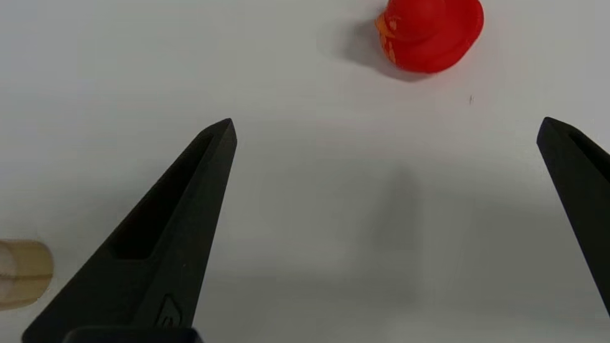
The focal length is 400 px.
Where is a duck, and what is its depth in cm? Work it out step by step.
Position in the image: (429, 23)
Endpoints: (374, 21), (478, 36)
Size in pixels = √((478 − 374)² + (36 − 21)²) = 105 px
Real size ≈ 5.0 cm
Depth = focal length × real size ÷ size in pixels = 400 × 5.0 ÷ 105 = 19.0 cm
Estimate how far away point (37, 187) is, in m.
0.208
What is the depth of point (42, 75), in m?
0.223
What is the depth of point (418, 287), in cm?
18.6
